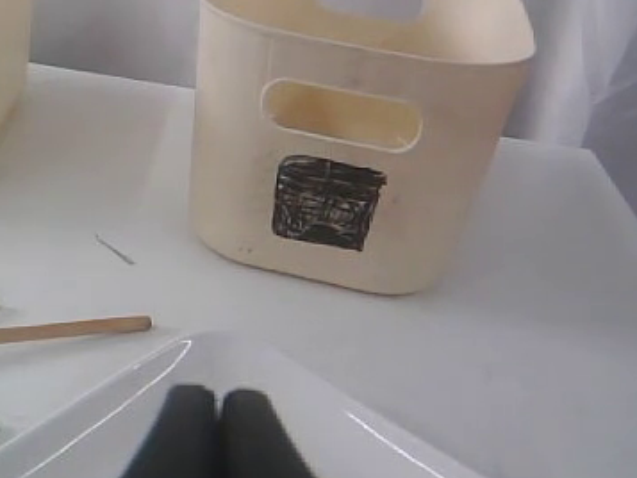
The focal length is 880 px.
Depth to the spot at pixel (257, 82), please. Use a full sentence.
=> From the viewpoint of this photo, the spot at pixel (257, 82) is 16.8in away.
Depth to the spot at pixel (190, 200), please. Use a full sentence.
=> From the viewpoint of this photo, the spot at pixel (190, 200) is 20.1in away.
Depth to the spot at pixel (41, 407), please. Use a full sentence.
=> From the viewpoint of this photo, the spot at pixel (41, 407) is 14.9in away.
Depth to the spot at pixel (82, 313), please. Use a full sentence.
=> From the viewpoint of this photo, the spot at pixel (82, 313) is 17.3in away.
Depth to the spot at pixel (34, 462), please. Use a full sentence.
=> From the viewpoint of this photo, the spot at pixel (34, 462) is 13.4in away.
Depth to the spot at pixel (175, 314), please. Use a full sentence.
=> From the viewpoint of this photo, the spot at pixel (175, 314) is 17.7in away.
